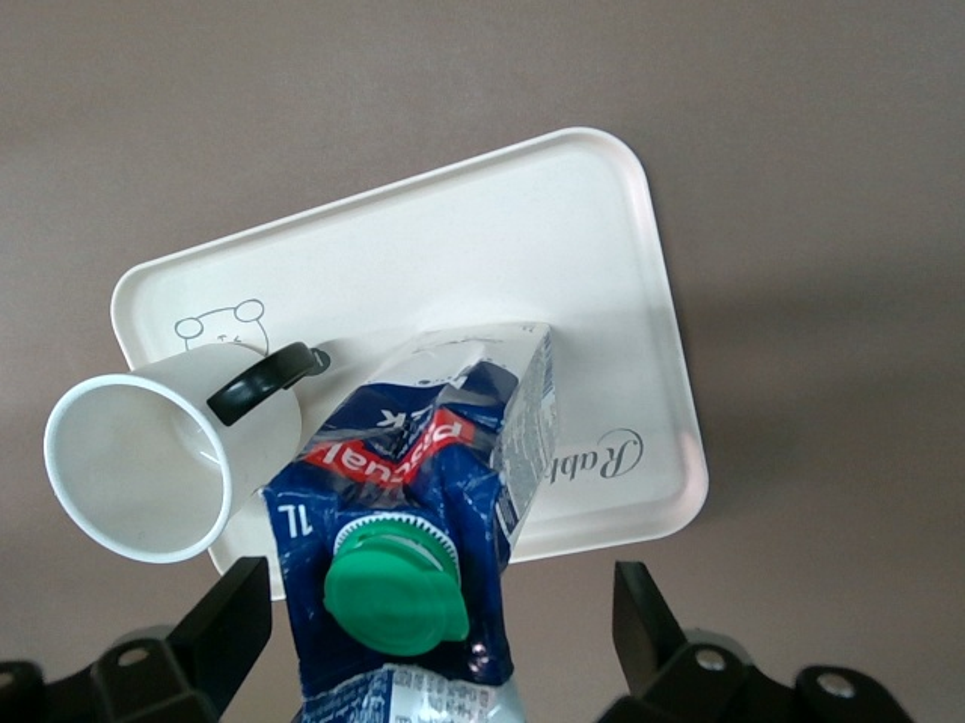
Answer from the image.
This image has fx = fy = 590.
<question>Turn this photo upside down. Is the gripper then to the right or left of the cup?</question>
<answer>left</answer>
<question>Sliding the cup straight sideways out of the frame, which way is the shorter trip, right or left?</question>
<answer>left</answer>
